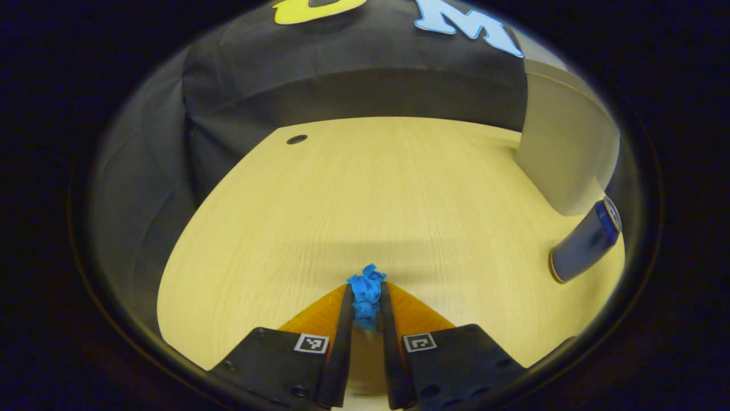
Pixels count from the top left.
The depth of pixel (505, 121) is 34.6 cm.
As far as I can tell, pixel (318, 98) is 46.0 cm from the camera.
When pixel (382, 81) and pixel (273, 100) are compared by camera distance, the farther is pixel (273, 100).
From the viewpoint of this photo, pixel (370, 322) is 9.9 cm away.
The distance from the camera to pixel (323, 305) comes out to 10.0 cm.
